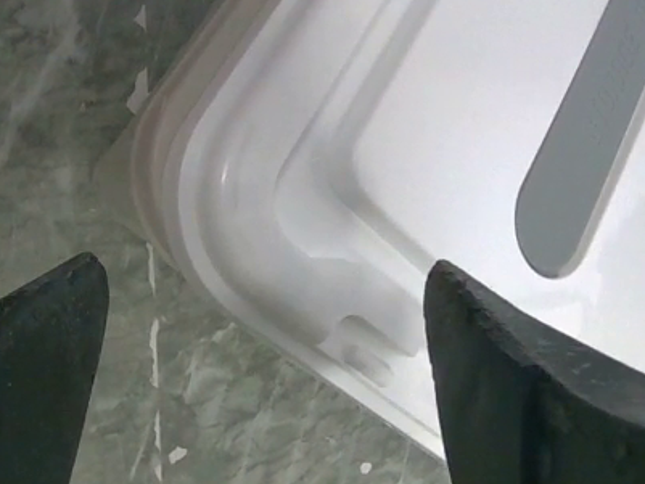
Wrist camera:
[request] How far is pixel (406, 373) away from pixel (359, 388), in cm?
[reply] 1.4 cm
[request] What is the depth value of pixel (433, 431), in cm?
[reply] 20.2 cm
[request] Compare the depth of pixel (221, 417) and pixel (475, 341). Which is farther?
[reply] pixel (221, 417)
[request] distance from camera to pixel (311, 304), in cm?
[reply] 17.6 cm
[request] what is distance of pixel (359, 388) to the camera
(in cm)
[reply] 19.0 cm
